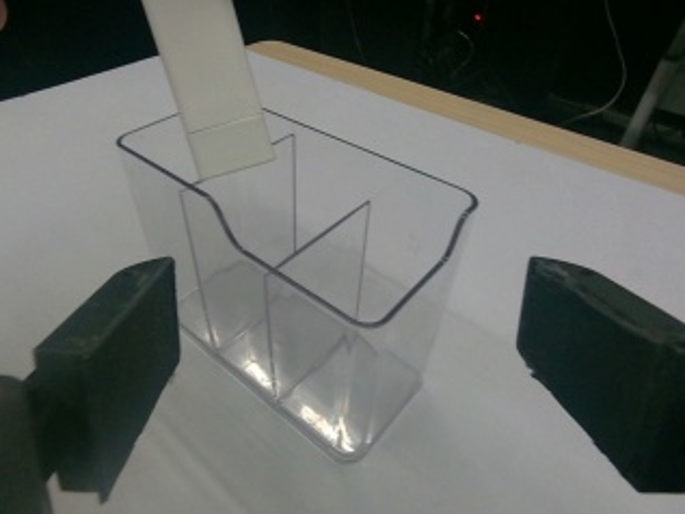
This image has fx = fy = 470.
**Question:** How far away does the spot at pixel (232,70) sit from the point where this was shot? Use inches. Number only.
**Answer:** 4.1

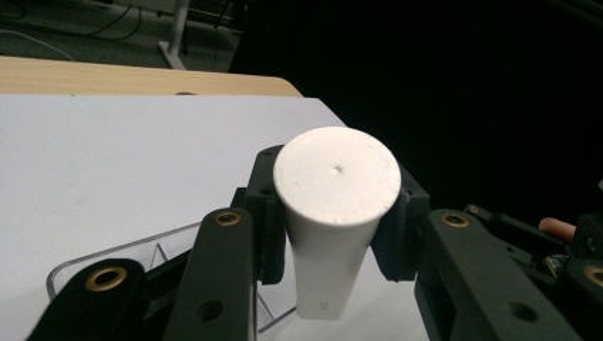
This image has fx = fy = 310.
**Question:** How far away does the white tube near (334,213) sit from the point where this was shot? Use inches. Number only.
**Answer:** 3.1

